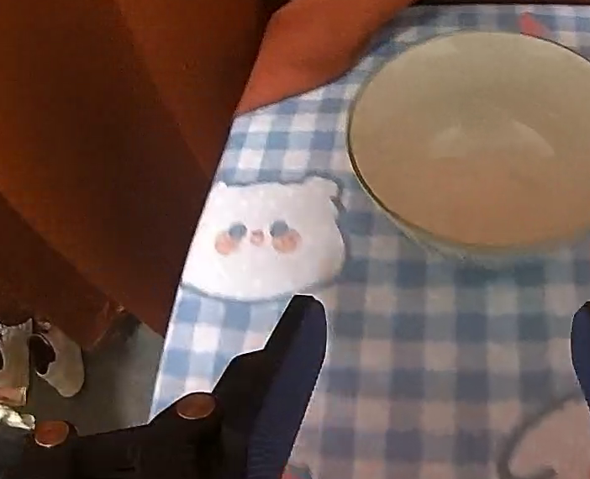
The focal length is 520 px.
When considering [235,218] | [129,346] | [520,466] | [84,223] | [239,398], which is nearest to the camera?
[239,398]

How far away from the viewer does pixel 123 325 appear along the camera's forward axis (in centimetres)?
112.8

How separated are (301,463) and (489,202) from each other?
151 millimetres

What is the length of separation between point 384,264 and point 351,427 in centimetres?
8.4

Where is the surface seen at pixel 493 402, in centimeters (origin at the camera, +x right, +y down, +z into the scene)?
(8.3, 7.4, 20.9)

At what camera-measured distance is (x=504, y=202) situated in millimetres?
230

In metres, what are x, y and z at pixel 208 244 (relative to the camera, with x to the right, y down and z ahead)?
(-0.050, 0.003, 0.293)

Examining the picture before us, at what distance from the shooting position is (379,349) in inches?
9.30

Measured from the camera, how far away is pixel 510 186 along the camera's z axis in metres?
0.232

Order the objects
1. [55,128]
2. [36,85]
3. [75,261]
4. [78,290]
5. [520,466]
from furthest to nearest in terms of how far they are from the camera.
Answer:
[78,290], [75,261], [55,128], [36,85], [520,466]

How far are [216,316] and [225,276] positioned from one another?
0.91 inches

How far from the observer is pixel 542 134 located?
22.8 cm

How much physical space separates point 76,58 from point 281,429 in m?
0.369

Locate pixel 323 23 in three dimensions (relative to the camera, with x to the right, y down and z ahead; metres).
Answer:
(0.014, -0.137, 0.313)

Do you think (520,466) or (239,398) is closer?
(239,398)

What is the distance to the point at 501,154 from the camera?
0.239 meters

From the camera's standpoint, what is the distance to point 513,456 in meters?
0.194

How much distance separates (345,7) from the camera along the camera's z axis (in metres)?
0.303

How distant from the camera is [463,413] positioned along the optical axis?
210mm

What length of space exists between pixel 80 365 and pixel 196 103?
2.921ft

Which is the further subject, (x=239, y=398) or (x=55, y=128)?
(x=55, y=128)

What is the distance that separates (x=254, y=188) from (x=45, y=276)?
56.5cm
